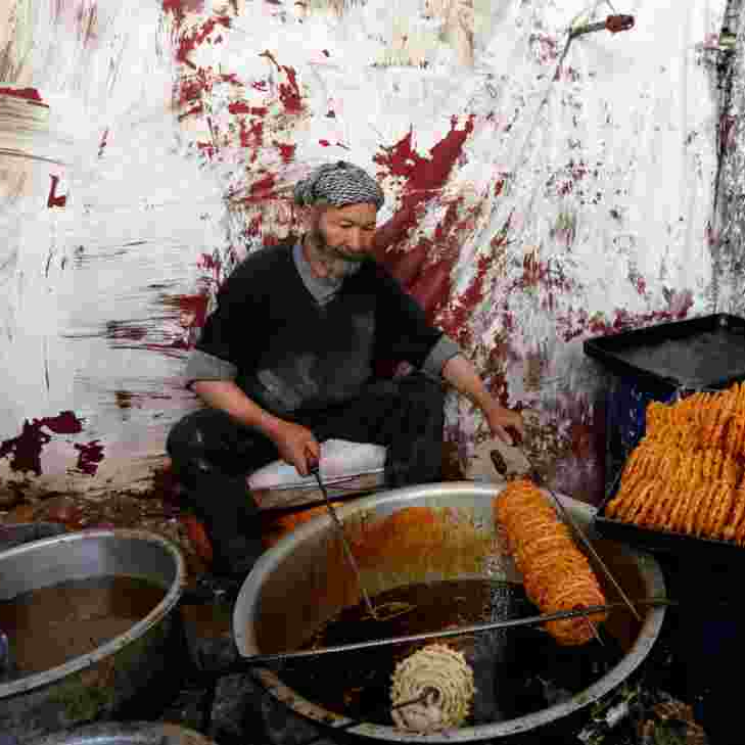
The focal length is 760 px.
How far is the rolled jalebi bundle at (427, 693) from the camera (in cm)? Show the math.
Edge pixels: (432, 643), (432, 733)
Real size ≈ 28.3 cm
Size in pixels = 733 − 643 = 90 px
Depth = focal length × real size ÷ size in pixels = 760 × 28.3 ÷ 90 = 239.0 cm
